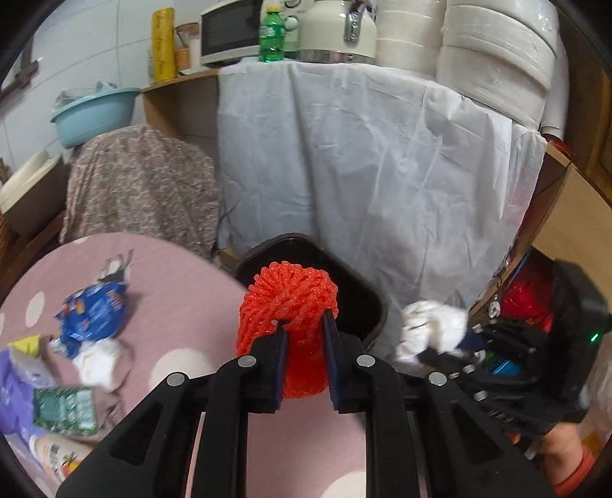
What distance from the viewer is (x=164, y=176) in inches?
24.35

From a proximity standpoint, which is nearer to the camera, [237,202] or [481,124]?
[481,124]

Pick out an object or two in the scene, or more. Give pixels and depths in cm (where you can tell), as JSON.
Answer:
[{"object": "white sheet", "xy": [363, 153], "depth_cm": 38.1}, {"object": "white tissue wad", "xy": [100, 360]}, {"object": "pink dotted table", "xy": [183, 306], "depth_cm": 22.0}, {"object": "blue wrapper", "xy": [95, 310]}, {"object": "red foam net sleeve", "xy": [289, 302]}, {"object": "floral-covered chair", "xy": [141, 184], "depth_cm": 54.8}]

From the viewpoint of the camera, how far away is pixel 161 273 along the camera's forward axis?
247 mm

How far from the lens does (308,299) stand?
0.119 m

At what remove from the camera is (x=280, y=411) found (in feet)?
0.523

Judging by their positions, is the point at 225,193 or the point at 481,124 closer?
the point at 481,124

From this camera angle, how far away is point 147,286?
232 millimetres

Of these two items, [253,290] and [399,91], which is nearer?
[253,290]

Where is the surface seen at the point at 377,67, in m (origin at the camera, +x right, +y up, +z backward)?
(0.128, 0.344, -0.312)

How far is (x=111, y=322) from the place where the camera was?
16.6 centimetres

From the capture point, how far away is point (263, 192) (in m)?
0.569

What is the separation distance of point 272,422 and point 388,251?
371mm

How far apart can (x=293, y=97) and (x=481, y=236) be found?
45.1cm

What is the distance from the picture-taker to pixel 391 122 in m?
0.334

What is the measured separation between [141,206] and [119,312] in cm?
55.5

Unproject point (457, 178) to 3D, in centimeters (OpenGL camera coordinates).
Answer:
(24.8, 12.8, -31.4)

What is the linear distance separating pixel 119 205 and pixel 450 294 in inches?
34.41
